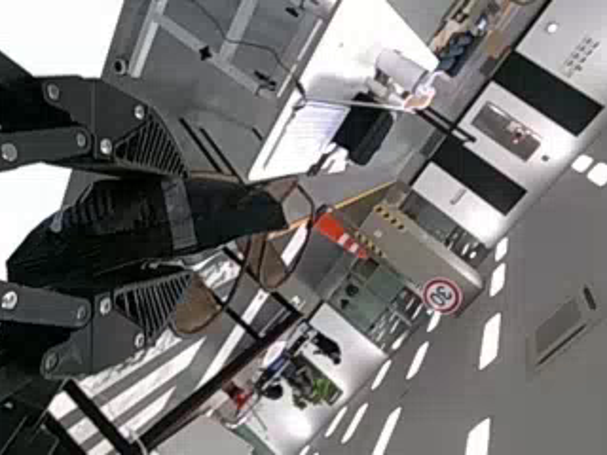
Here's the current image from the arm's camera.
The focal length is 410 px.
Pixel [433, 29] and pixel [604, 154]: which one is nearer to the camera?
pixel [433, 29]
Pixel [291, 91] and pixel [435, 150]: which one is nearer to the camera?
pixel [291, 91]
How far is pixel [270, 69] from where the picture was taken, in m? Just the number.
2.18
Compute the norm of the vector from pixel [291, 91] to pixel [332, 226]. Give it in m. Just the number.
4.00
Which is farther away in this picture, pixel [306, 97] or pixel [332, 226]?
pixel [332, 226]
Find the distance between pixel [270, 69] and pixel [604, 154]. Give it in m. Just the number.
7.02
